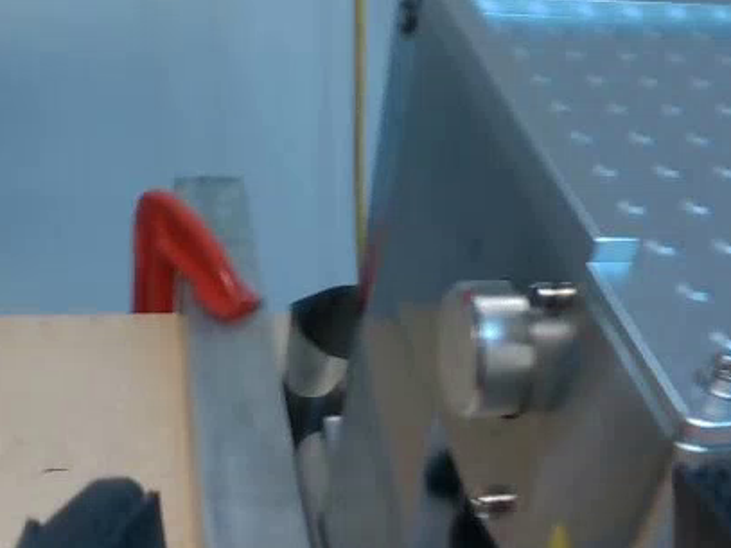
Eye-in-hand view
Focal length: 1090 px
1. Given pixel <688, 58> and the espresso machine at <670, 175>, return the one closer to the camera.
Should be the espresso machine at <670, 175>.
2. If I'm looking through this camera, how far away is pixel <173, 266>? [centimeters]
Around 70 centimeters.
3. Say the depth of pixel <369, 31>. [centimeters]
Pixel <369, 31> sits about 118 centimeters away.
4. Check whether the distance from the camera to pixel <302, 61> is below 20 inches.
No
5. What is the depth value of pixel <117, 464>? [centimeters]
About 61 centimeters.
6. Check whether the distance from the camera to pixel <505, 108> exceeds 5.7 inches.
Yes
